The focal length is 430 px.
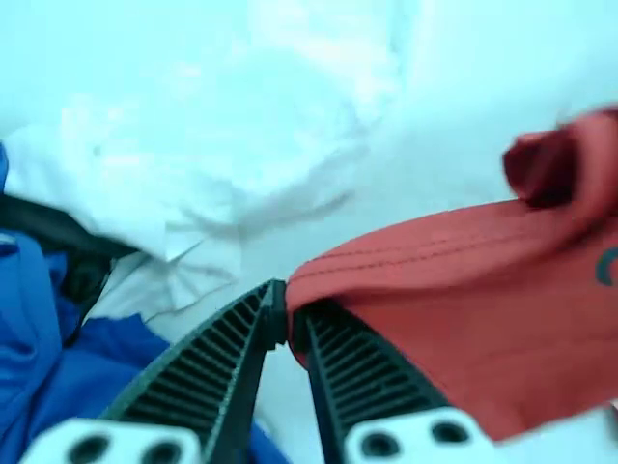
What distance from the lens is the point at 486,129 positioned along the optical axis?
0.663ft

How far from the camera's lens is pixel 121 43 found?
11.14 inches

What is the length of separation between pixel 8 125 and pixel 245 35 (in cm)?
19.0

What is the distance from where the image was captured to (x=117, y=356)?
8.49 inches

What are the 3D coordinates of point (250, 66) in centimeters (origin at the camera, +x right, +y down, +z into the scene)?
(-2.9, -8.4, 22.1)

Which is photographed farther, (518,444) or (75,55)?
(75,55)

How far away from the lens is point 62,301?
0.698 ft

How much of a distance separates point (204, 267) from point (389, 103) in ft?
0.411

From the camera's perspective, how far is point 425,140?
21.0 cm

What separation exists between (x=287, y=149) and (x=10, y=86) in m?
0.237

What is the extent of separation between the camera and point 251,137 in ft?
0.715

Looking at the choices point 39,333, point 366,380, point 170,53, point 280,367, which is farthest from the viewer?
point 170,53

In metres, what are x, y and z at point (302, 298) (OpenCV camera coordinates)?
(-0.002, 0.019, 0.123)

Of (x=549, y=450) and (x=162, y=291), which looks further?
(x=162, y=291)

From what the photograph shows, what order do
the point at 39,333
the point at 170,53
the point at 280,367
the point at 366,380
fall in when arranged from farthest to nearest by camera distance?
the point at 170,53 > the point at 280,367 > the point at 39,333 > the point at 366,380

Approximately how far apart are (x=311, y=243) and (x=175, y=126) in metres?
0.098

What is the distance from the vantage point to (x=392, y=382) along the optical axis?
0.295ft

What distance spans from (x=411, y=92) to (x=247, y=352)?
6.43 inches

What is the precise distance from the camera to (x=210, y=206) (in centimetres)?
21.8

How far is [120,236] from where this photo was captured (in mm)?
200

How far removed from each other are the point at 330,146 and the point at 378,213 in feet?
0.131

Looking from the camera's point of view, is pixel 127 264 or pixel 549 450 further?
pixel 127 264

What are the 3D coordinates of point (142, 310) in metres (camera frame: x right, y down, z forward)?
(-0.089, 0.042, 0.234)
